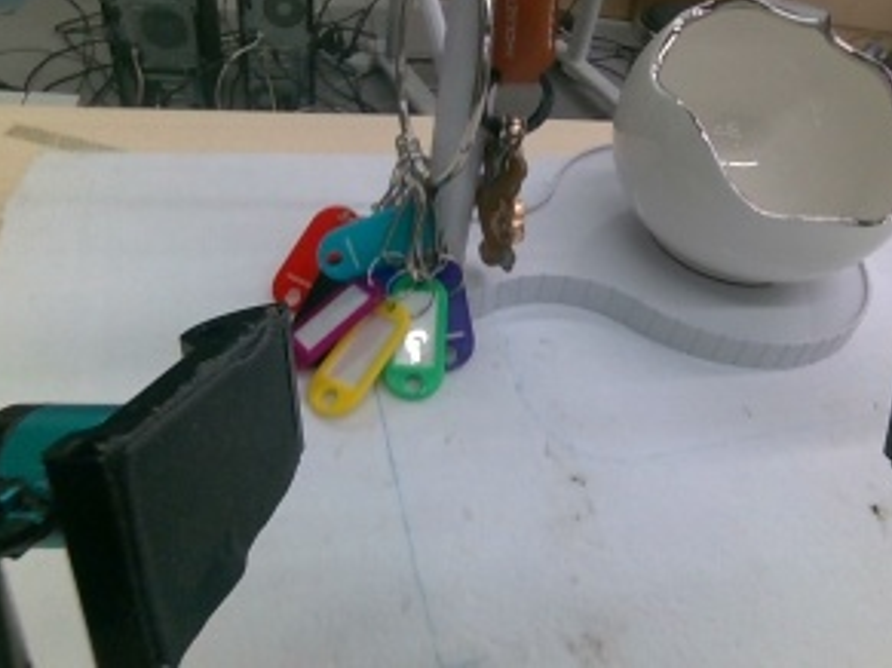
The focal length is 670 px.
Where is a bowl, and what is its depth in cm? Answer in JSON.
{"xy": [773, 142], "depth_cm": 34.4}
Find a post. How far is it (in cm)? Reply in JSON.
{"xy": [461, 117], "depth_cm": 23.2}
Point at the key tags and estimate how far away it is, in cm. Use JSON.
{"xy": [378, 314], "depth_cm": 24.2}
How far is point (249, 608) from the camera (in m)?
0.179
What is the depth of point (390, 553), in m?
0.198
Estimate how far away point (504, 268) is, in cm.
26.6
